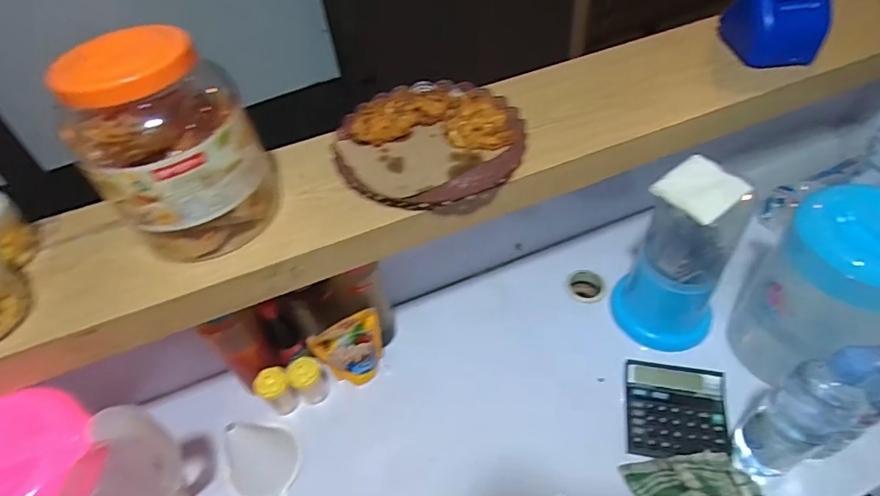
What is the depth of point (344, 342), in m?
0.69
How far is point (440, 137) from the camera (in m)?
0.60
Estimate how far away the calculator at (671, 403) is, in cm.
65.3
